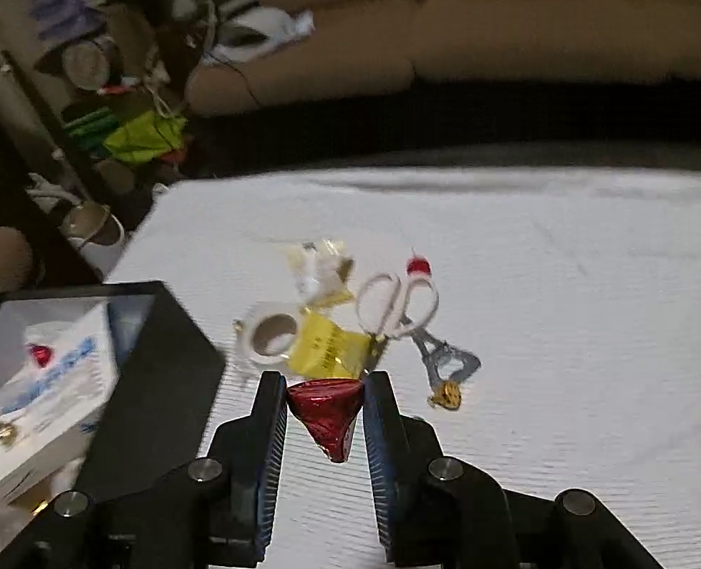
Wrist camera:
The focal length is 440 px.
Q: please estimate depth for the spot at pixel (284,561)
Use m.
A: 0.275 m or so.
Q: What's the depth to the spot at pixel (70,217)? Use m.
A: 1.139 m or so.
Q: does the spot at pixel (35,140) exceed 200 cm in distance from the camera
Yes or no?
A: no
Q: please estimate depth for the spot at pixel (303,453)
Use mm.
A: Estimated at 332 mm.
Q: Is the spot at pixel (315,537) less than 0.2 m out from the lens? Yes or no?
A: no
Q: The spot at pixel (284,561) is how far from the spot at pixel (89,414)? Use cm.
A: I'd say 17.8 cm.
